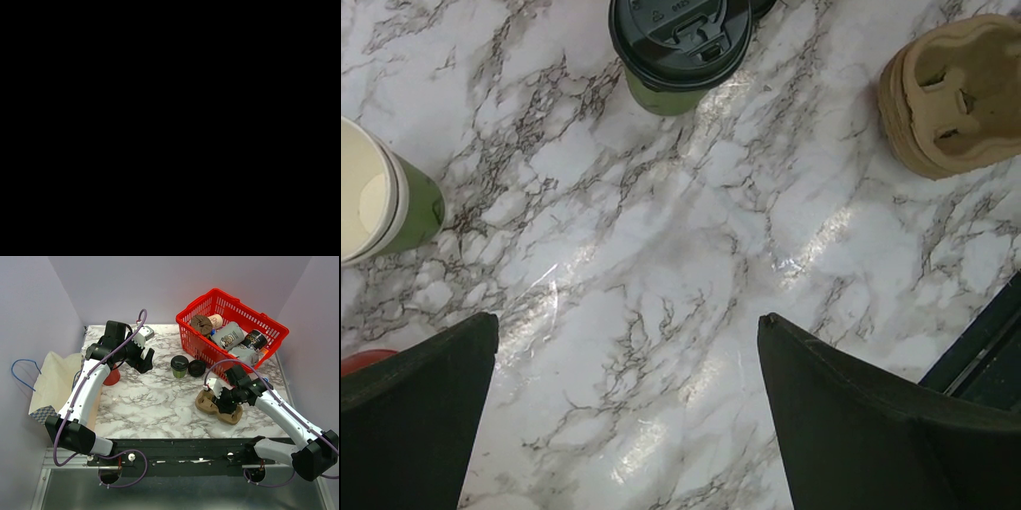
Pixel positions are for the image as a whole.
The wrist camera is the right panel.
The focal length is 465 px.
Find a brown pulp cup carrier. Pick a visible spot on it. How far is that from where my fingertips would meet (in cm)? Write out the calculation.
Where the fingertips would meet: pixel (625, 323), depth: about 14.9 cm
Brown pulp cup carrier: pixel (956, 93), depth: about 37.3 cm
Ahead = object depth - fingertip depth = 37.3 - 14.9 = 22.4 cm
Right of the fingertips: about 25.9 cm
Down from the fingertips: about -15.8 cm
Distance = sqrt(ahead^2 + right^2 + down^2) = sqrt(22.4^2 + 25.9^2 + (-15.8)^2) = 37.7 cm
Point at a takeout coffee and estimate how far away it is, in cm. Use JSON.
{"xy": [678, 35], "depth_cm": 27.5}
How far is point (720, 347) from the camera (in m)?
0.40
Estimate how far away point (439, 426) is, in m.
0.11
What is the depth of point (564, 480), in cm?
39.2
